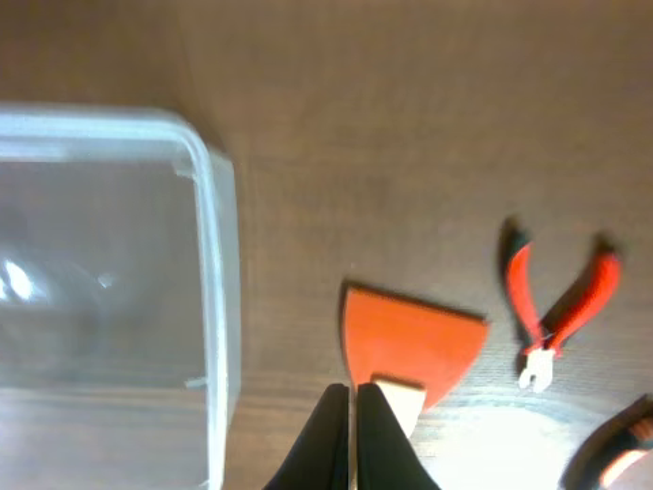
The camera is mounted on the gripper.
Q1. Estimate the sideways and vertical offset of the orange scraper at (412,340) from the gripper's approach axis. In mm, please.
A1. Right: 43 mm, down: 109 mm.

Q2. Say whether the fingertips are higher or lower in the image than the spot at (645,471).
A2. Higher.

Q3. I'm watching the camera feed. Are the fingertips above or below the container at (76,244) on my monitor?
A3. Below.

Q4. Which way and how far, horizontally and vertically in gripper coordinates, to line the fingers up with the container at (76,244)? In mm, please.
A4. Left: 178 mm, down: 48 mm.

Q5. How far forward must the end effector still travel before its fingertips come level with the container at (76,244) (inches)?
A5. 7.4 in.

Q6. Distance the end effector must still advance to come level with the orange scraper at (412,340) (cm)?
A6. 16.8 cm.

